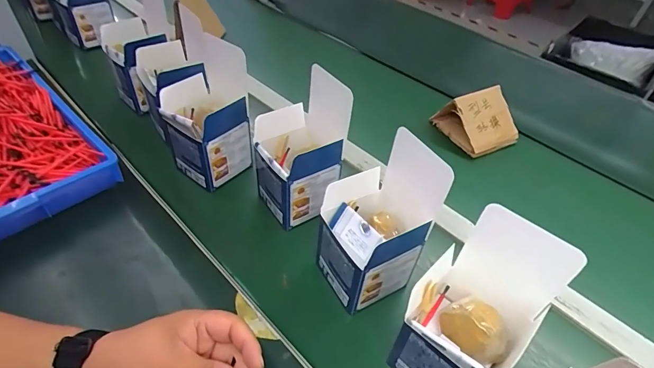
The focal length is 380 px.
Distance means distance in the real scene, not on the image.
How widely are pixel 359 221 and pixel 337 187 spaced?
1.68 inches

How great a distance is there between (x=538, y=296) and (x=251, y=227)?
1.125 ft

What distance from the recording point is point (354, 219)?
1.332 ft

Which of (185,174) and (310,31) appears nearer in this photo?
(185,174)

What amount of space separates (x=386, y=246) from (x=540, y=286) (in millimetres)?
129

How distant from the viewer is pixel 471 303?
0.345 meters

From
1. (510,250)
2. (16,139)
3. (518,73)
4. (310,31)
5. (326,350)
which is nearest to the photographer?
(510,250)

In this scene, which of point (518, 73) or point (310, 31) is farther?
point (310, 31)

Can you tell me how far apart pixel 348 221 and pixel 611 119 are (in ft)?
2.142

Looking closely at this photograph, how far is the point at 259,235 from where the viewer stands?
507mm

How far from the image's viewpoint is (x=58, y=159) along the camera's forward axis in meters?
0.505

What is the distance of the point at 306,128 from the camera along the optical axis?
48.7 centimetres

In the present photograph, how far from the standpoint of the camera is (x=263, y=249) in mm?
488

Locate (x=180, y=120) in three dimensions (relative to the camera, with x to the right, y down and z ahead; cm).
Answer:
(-17.9, -7.8, 46.8)

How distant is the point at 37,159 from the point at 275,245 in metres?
0.330

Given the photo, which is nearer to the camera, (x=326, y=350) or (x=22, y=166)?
(x=326, y=350)

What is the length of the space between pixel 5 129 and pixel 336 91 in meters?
0.455

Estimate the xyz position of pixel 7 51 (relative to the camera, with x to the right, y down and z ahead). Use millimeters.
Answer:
(-531, -220, 637)

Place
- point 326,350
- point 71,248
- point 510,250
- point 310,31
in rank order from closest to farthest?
point 510,250 < point 326,350 < point 71,248 < point 310,31

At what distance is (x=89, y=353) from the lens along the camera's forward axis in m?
0.309

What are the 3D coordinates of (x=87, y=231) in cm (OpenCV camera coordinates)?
(-29.3, 5.9, 46.9)

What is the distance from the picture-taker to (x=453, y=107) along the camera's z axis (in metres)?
0.640

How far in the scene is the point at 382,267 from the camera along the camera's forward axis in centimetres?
38.1
